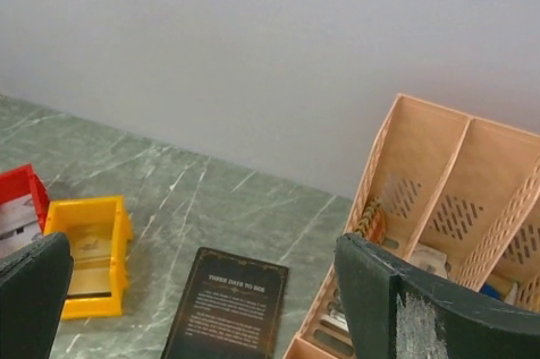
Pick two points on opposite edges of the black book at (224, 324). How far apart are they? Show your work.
Actual span: about 14.4 cm
Opposite edges: (177, 312), (274, 338)
Span in pixels = sqrt((274 - 177)^2 + (338 - 312)^2) = 100 px
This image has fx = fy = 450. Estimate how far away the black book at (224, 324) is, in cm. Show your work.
Depth = focal length * actual span / span in pixels = 450 * 14.4 / 100 = 64.8 cm
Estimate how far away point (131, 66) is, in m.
0.761
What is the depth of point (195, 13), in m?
0.614
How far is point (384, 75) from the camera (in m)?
0.558
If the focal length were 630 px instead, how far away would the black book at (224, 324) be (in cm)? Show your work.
Depth = focal length * actual span / span in pixels = 630 * 14.4 / 100 = 90.7 cm
